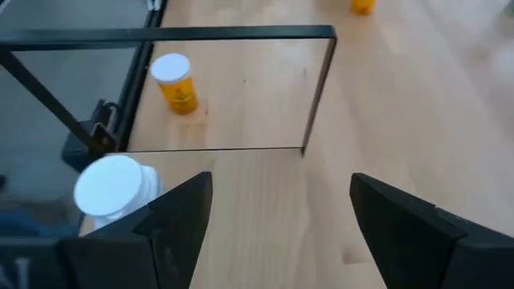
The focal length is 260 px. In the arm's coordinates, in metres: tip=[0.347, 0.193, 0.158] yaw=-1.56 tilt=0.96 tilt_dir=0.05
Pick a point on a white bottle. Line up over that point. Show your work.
White bottle: at (113, 189)
Going straight down, the gripper lands at: (277, 251)
Gap right in the picture ~ -0.096 m
Gap up in the picture ~ 0.017 m
Picture right, in the arm's axes = (cos(yaw), sin(yaw)) = (cos(-1.56), sin(-1.56)) = (0.011, -1.000)
Picture up, in the arm's axes = (-sin(yaw), cos(yaw)) = (1.000, 0.011)
Move = gap right * picture right + gap up * picture up = -0.096 * (0.011, -1.000) + 0.017 * (1.000, 0.011) = (0.016, 0.096) m
Goal = tip + move = (0.347, 0.193) + (0.016, 0.096) = (0.363, 0.289) m
Length of the move = sqrt(0.016**2 + 0.096**2) = 0.097 m
Lined up before moving (within 0.02 m)? 0.097 >= 0.02, so no
